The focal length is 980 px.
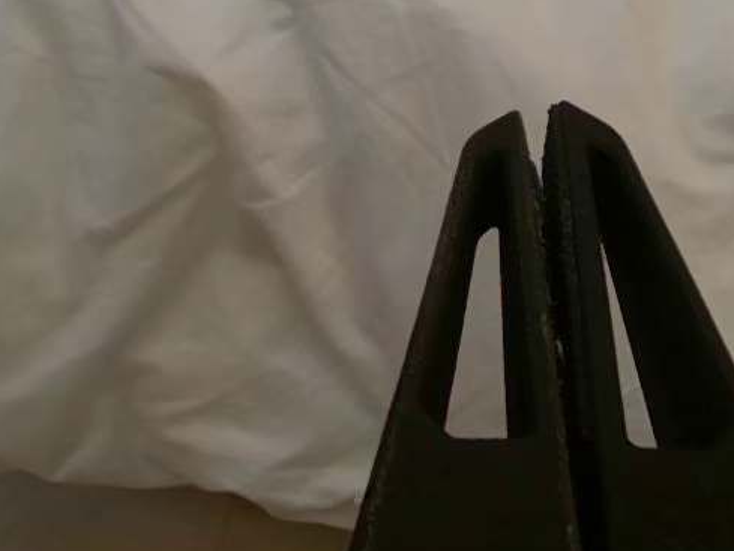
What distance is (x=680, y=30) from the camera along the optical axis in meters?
0.367

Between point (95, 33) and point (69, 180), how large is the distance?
0.067 m

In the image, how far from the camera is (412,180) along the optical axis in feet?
1.279

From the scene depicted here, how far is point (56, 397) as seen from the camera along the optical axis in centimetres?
48.6

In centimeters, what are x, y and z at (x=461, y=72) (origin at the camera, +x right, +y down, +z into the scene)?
(3.7, -7.8, 37.0)

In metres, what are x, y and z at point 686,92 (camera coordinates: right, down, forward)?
(0.124, -0.071, 0.366)

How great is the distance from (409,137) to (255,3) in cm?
8.1

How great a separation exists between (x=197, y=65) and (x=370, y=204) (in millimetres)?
88

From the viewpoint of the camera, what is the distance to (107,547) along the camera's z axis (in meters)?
0.820

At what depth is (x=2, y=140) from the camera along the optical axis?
16.73 inches

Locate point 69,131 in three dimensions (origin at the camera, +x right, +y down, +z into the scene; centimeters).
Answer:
(-12.3, -6.1, 41.9)

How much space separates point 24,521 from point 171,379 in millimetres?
415

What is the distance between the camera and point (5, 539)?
0.828 m

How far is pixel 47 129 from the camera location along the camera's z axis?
0.421 m

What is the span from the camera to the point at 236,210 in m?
0.432

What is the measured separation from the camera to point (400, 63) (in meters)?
0.374

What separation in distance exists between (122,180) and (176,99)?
0.159 feet

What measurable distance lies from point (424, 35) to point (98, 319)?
20.4 cm
